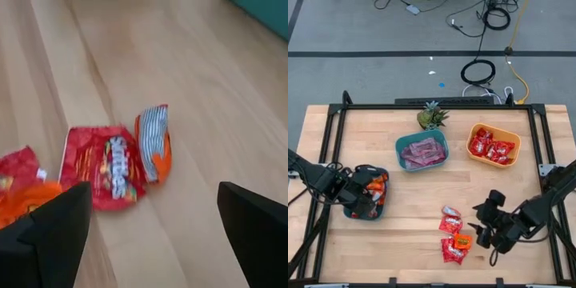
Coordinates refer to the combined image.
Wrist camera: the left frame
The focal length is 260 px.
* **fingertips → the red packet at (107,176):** 3.9in
